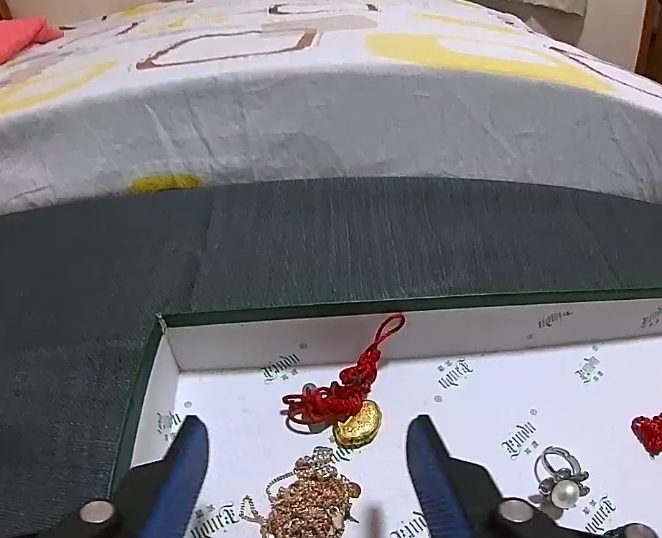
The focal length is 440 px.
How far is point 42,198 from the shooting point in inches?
14.84

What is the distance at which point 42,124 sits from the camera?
14.14 inches

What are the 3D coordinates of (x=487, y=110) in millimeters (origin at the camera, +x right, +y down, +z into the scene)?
(136, -141, 353)

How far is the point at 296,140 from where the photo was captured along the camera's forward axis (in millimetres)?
367

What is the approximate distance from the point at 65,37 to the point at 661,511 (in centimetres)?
156.0

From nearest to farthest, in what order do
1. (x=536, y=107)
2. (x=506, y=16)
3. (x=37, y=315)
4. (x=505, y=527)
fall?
(x=505, y=527) → (x=37, y=315) → (x=536, y=107) → (x=506, y=16)

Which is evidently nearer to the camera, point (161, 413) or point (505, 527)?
point (505, 527)

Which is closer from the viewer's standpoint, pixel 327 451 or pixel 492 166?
pixel 327 451

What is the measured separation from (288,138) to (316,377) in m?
0.242

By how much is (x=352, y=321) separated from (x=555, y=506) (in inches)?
4.37

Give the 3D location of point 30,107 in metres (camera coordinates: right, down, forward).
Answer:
(-0.317, -0.185, 0.373)

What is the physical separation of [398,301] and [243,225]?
0.553 ft

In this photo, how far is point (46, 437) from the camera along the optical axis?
0.154 meters

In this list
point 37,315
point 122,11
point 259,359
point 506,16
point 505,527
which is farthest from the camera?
point 122,11

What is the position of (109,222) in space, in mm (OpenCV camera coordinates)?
(-176, -41, 323)

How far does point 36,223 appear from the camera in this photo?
1.099 ft

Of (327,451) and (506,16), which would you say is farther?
(506,16)

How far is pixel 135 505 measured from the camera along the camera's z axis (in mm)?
73

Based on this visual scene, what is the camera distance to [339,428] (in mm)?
162

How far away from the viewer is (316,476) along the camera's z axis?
149mm

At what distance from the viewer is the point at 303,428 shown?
6.55 inches

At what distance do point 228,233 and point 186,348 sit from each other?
0.455 feet
